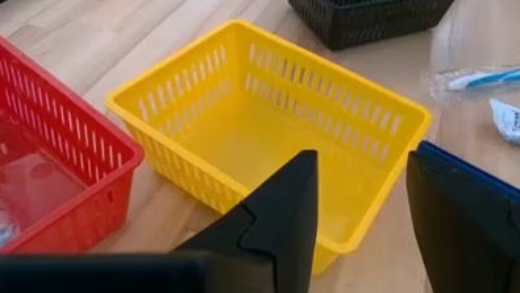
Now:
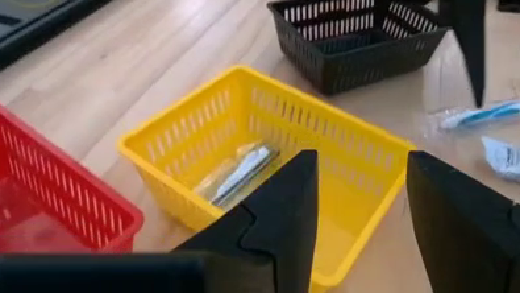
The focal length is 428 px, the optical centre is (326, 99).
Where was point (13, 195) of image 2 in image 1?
[10, 130]
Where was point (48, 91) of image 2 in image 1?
[46, 28]
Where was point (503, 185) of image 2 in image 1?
[508, 149]
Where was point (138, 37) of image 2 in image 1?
out of view
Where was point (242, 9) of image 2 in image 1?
out of view
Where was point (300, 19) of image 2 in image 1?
out of view
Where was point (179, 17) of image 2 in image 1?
out of view
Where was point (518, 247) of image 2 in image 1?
on the gripper
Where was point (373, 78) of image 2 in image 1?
[382, 35]
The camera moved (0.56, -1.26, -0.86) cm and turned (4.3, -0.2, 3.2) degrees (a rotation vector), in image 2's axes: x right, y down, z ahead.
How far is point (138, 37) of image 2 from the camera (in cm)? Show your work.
Match in image 1: out of view, so can't triangulate
Estimated depth ≈ 44.3 cm
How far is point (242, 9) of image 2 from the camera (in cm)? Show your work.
Match in image 1: out of view, so can't triangulate
Estimated depth ≈ 51.6 cm
